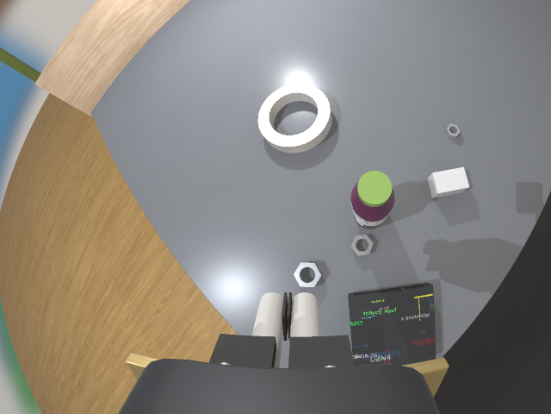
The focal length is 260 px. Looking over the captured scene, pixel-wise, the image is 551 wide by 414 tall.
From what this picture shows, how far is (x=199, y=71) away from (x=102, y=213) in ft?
4.958

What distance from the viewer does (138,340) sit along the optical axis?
126.3 centimetres

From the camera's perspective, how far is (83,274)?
5.017 feet

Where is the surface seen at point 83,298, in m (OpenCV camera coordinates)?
(-1.457, 0.669, 1.498)

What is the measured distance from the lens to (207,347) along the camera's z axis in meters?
1.114

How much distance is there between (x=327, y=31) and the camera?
0.413 metres

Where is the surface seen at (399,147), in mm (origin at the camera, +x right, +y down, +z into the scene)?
(175, -86, 335)

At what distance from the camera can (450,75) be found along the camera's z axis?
324 mm

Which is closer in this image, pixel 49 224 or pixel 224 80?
pixel 224 80

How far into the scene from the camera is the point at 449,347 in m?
0.260

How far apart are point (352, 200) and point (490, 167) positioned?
242 mm

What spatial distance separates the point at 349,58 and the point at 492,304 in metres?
0.908

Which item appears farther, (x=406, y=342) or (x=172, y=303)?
(x=172, y=303)

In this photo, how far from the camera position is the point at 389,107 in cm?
34.9

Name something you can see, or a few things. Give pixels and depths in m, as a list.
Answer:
- block (448, 182): 0.278 m
- bottle (372, 196): 0.209 m
- box (393, 325): 0.270 m
- nut (300, 277): 0.335 m

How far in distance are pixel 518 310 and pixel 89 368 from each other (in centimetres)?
256.2

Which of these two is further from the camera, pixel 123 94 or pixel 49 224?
pixel 49 224

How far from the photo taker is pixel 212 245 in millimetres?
400
